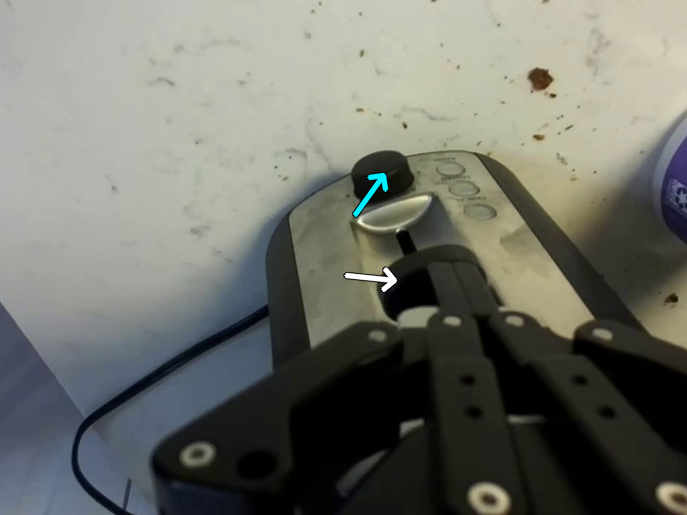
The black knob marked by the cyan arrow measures 2.8 centimeters across.
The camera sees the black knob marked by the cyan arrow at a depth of 24.2 centimeters.
